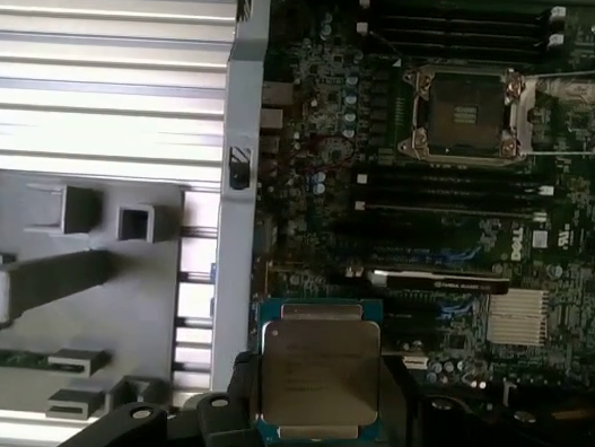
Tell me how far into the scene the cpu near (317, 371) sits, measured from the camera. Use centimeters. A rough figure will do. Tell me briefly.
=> I'd estimate 16 cm.
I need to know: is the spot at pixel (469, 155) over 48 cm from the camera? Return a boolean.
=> false
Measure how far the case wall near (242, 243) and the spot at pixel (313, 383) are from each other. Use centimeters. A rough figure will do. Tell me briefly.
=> Approximately 8 cm.
